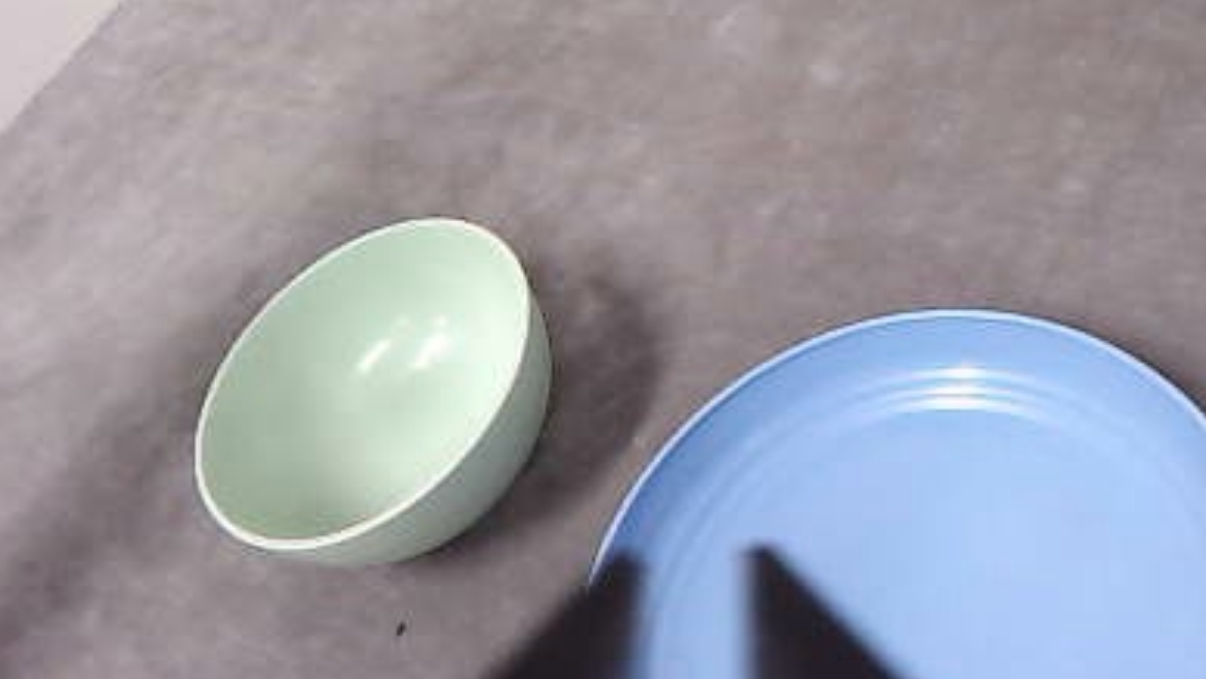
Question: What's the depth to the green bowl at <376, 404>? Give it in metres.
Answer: 0.555 metres

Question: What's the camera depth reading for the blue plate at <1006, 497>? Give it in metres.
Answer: 0.415 metres

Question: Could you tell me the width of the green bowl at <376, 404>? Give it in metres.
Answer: 0.133 metres

